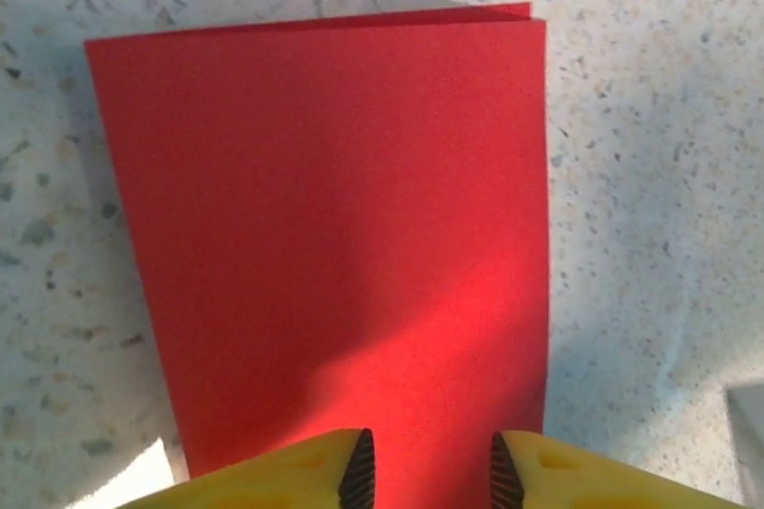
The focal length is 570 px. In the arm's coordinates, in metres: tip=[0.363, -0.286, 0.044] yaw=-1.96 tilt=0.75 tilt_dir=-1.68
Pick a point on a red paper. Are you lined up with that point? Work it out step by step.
Red paper: pixel (334, 180)
Spot straight below the gripper: (342, 393)
Gap right in the picture: about 0.000 m
Gap up in the picture: about 0.043 m
Picture right, in the arm's axes = (cos(yaw), sin(yaw)) = (cos(-1.96), sin(-1.96)) = (-0.379, -0.925)
Picture up, in the arm's axes = (-sin(yaw), cos(yaw)) = (0.925, -0.379)
Move = gap right * picture right + gap up * picture up = 0.000 * (-0.379, -0.925) + 0.043 * (0.925, -0.379) = (0.040, -0.016) m
New position = tip + move = (0.363, -0.286) + (0.040, -0.016) = (0.403, -0.302) m
Distance to move = sqrt(0.040^2 + (-0.016)^2) = 0.043 m
Lined up (within 0.02 m)? 0.043 >= 0.02, so no
